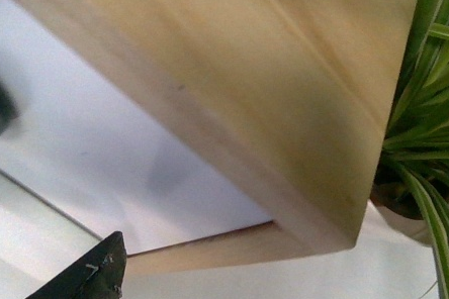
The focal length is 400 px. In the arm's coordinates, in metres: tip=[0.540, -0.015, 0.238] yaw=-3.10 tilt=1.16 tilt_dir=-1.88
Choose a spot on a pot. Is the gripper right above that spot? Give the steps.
Pot: at (402, 210)
Going straight down, the gripper lands at: (281, 243)
Offset right in the image ~ 0.145 m
Offset up in the image ~ 0.060 m
Image right, in the arm's axes = (cos(yaw), sin(yaw)) = (cos(-3.10), sin(-3.10)) = (-0.999, -0.042)
Image up, in the arm's axes = (-sin(yaw), cos(yaw)) = (0.042, -0.999)
Move = offset right * image right + offset up * image up = 0.145 * (-0.999, -0.042) + 0.060 * (0.042, -0.999) = (-0.142, -0.066) m
Goal = tip + move = (0.540, -0.015) + (-0.142, -0.066) = (0.398, -0.081) m
Distance to move = sqrt((-0.142)**2 + (-0.066)**2) = 0.157 m
Lined up (within 0.02 m)? 0.157 >= 0.02, so no
